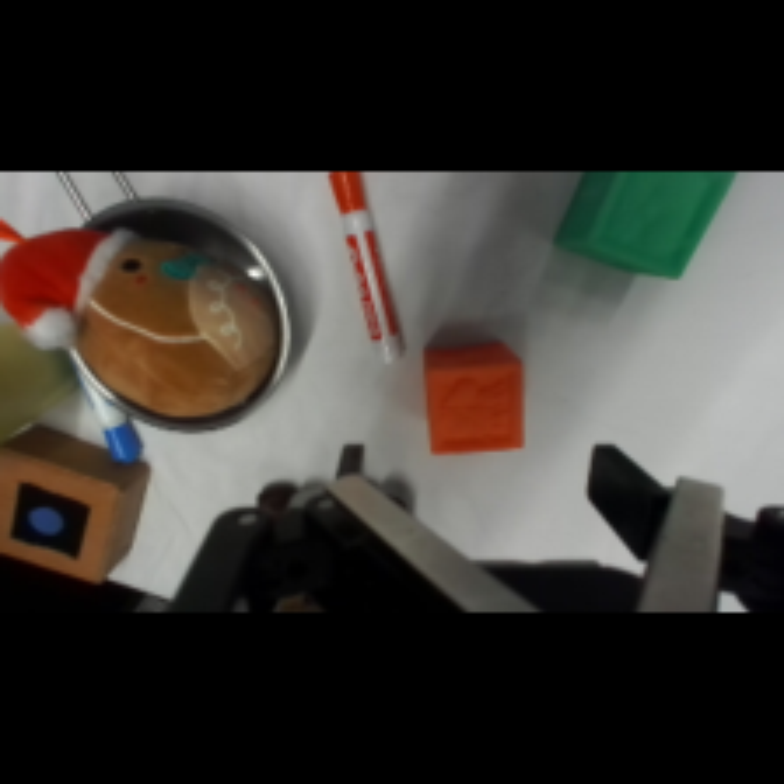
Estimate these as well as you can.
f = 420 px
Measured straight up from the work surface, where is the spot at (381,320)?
0.6 in.
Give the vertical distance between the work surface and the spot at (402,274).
0.0 in.
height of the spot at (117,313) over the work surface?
3.4 in.
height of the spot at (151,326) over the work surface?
3.4 in.
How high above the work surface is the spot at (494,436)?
2.0 in.
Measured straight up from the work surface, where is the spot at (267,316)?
2.0 in.
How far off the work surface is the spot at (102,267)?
3.1 in.
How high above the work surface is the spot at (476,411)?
2.0 in.
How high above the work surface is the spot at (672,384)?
0.0 in.
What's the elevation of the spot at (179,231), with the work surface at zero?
1.5 in.
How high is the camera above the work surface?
11.3 in.
